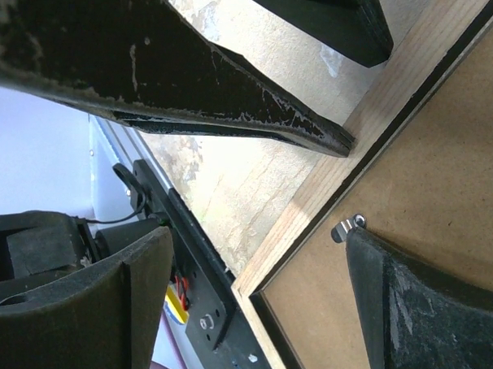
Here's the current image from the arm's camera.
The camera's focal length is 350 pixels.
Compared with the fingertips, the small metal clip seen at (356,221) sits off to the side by 4cm to the right.
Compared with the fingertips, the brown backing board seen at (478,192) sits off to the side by 7cm to the right.
